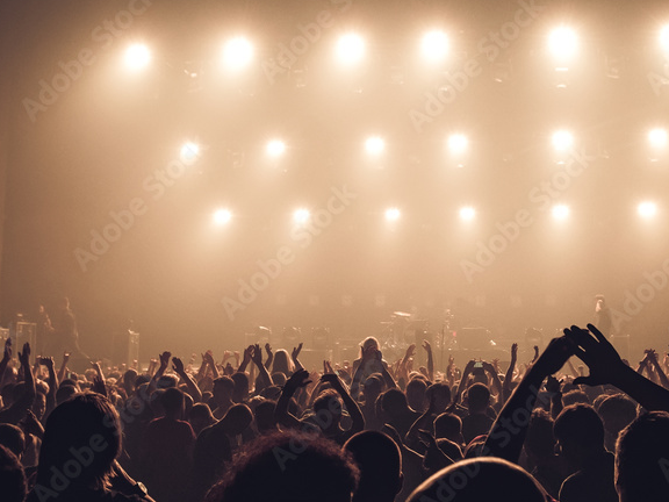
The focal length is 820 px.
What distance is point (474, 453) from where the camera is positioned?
2699 millimetres

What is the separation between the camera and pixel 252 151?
24478 millimetres

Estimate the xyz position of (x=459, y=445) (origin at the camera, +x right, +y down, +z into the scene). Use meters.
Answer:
(0.64, 0.99, 4.16)

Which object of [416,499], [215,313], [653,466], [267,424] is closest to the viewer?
[416,499]

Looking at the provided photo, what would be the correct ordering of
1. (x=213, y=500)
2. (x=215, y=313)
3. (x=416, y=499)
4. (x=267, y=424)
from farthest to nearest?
(x=215, y=313) > (x=267, y=424) > (x=213, y=500) > (x=416, y=499)

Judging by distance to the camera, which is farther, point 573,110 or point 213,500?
point 573,110

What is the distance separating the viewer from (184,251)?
24.3m

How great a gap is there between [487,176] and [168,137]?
930cm

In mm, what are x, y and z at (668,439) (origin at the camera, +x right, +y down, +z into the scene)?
(967, 547, 2320)

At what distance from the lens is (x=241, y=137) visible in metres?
23.5

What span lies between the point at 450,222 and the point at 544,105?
5.48 meters

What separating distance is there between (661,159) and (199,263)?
13334mm

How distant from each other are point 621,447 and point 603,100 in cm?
2014

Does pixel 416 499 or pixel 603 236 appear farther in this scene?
pixel 603 236

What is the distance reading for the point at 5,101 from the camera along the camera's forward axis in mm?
19651

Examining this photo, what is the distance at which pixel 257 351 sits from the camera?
8.03m

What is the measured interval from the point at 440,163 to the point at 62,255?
430 inches

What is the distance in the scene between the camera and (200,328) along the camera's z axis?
2408cm

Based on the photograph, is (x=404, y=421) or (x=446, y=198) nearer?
(x=404, y=421)

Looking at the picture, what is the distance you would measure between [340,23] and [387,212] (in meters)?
7.27

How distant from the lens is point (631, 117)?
21.0 metres

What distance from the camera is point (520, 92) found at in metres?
21.5

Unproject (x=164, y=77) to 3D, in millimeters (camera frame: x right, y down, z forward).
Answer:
(-4360, -4478, 21599)
